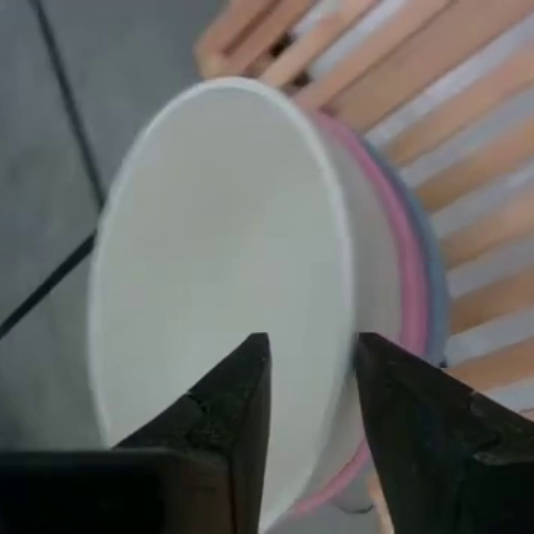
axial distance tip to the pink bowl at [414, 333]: 24mm
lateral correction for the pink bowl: right
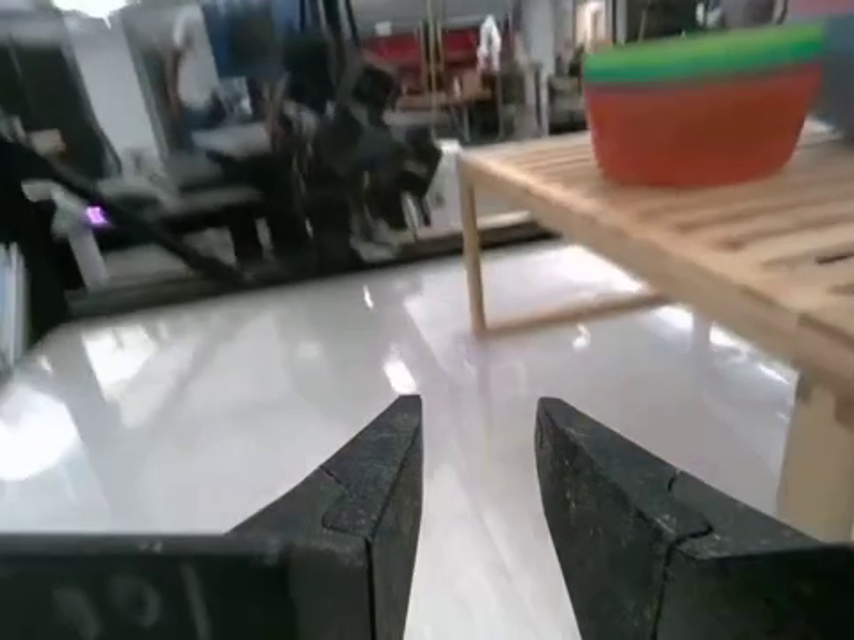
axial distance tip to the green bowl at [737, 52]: 193mm
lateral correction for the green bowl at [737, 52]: right
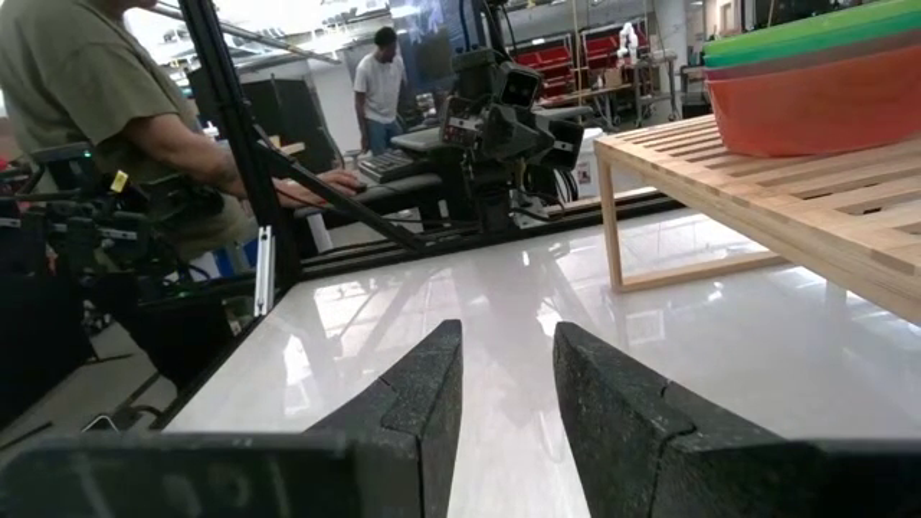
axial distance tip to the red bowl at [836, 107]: 149mm
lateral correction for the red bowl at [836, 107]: right
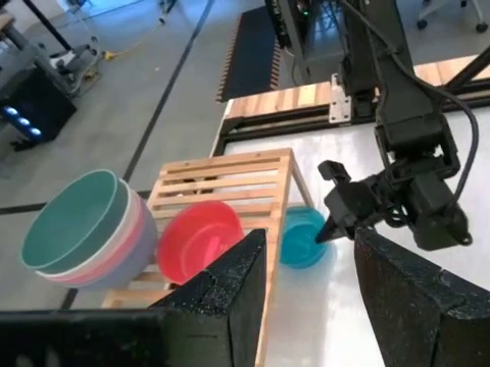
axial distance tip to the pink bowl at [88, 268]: 236mm
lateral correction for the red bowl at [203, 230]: left
